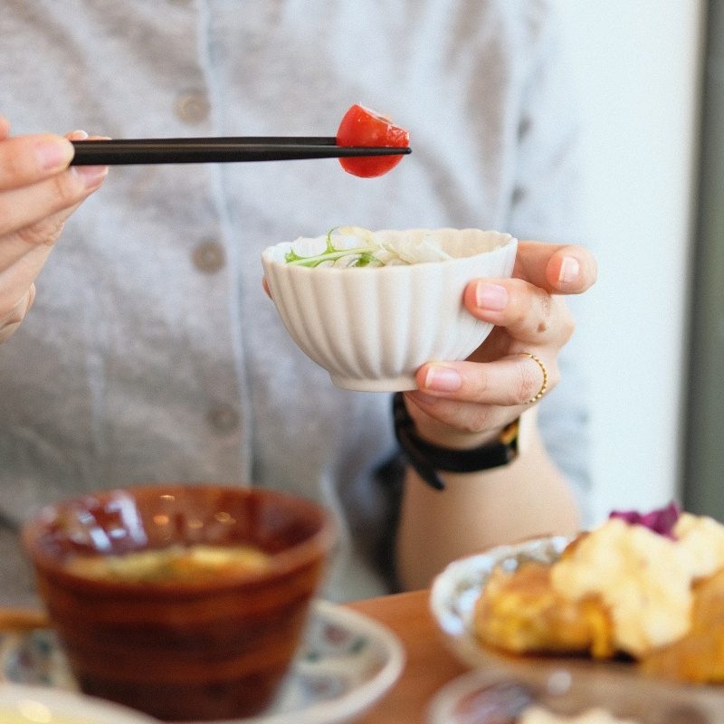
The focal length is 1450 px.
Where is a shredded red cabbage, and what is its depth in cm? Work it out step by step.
Pixel: (652, 519)
Endpoints: (608, 516), (677, 519)
Size in pixels = √((677 - 608)² + (519 - 516)²) = 69 px
True size ≈ 2.6 cm
Depth = focal length · true size / size in pixels = 1450 · 2.6 / 69 = 54.6 cm
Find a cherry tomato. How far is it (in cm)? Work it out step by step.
Pixel: (369, 136)
Endpoints: (352, 106), (385, 173)
Size in pixels = √((385 - 352)² + (173 - 106)²) = 75 px
True size ≈ 3.4 cm
Depth = focal length · true size / size in pixels = 1450 · 3.4 / 75 = 65.7 cm
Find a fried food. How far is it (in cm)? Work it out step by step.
Pixel: (540, 615)
Endpoints: (479, 599), (611, 635)
Size in pixels = √((611 - 479)² + (635 - 599)²) = 137 px
True size ≈ 4.7 cm
Depth = focal length · true size / size in pixels = 1450 · 4.7 / 137 = 49.7 cm
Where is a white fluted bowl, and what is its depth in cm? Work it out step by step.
Pixel: (388, 309)
Endpoints: (287, 328), (511, 272)
Size in pixels = √((511 - 287)² + (328 - 272)²) = 231 px
True size ≈ 9.6 cm
Depth = focal length · true size / size in pixels = 1450 · 9.6 / 231 = 60.3 cm
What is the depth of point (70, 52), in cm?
87.4
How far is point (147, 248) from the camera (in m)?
0.877
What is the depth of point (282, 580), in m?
0.460
